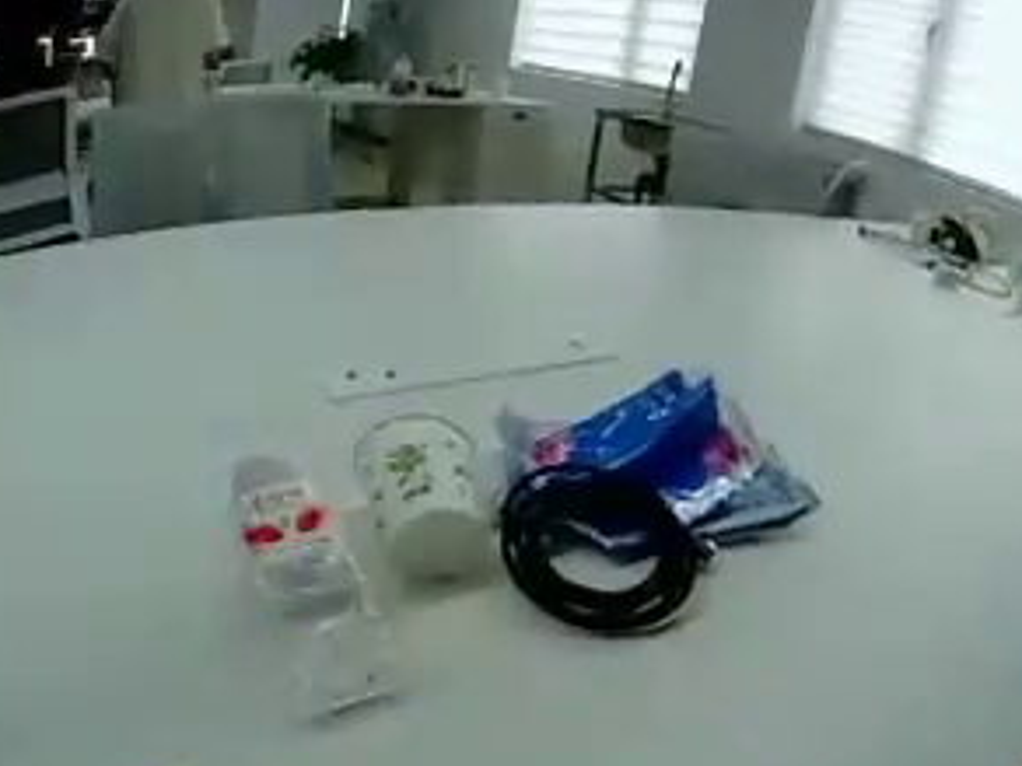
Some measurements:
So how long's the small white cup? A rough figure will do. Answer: 0.10 m.
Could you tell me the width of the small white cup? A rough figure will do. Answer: 0.06 m.
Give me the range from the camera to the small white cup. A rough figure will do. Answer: 0.40 m.
